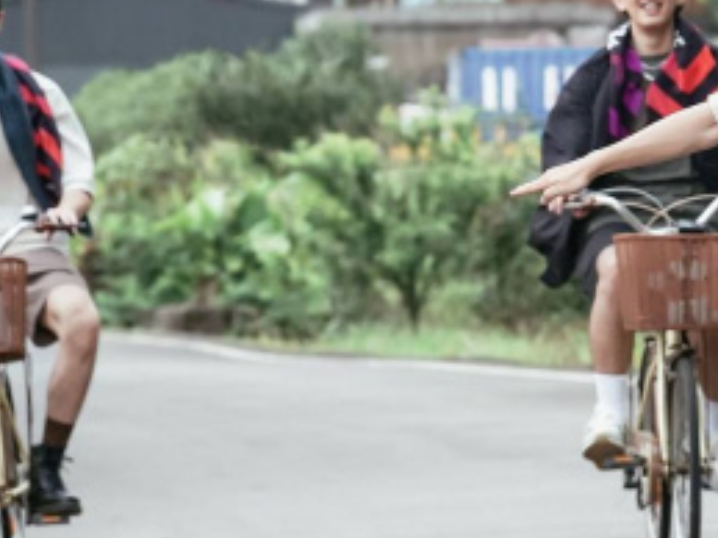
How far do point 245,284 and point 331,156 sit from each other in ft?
11.7

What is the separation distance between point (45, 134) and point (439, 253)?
53.6 ft

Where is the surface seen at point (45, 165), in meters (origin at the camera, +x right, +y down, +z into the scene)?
(-1.03, -0.34, 10.96)

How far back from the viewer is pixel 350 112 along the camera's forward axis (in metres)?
43.6

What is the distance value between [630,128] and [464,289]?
644 inches

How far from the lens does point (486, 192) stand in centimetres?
2669

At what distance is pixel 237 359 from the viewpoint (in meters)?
24.8

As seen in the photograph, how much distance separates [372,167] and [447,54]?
41.3 meters

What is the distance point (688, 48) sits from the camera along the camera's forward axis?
1093 centimetres

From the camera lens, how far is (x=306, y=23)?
75161 mm

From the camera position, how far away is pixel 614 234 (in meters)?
11.0

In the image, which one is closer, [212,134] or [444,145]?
[444,145]

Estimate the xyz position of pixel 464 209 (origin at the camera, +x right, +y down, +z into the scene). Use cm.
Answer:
(86, -48, 2691)

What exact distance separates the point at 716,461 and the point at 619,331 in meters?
0.62

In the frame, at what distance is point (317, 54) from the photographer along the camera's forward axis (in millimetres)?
53772

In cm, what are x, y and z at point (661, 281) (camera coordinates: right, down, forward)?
(93, 4, 1015)

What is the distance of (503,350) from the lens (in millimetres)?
24202

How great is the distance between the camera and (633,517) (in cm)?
1238

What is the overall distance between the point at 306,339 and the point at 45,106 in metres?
17.7
